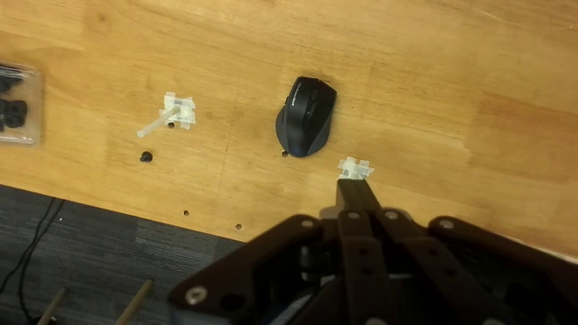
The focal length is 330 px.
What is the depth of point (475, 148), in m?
0.441
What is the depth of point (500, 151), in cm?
44.1
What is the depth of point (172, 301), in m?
0.082
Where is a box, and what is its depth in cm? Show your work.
Pixel: (35, 108)
Opposite edges: (21, 65), (21, 144)
Size in pixels = 144 - 65 = 79 px
Real size ~ 10.8 cm
Distance from the camera = focal length * real size / size in pixels = 330 * 10.8 / 79 = 45.1 cm
